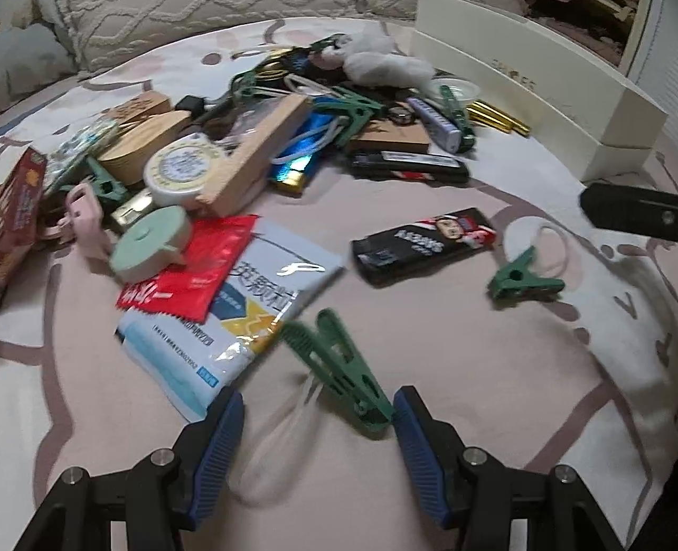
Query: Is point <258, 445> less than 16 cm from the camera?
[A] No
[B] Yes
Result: B
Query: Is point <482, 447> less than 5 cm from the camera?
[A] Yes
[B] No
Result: B
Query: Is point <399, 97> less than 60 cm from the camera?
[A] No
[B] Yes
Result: B
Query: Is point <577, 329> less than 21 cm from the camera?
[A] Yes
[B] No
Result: A
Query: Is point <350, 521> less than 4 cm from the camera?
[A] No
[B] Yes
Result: A
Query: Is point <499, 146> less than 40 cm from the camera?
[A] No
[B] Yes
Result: B
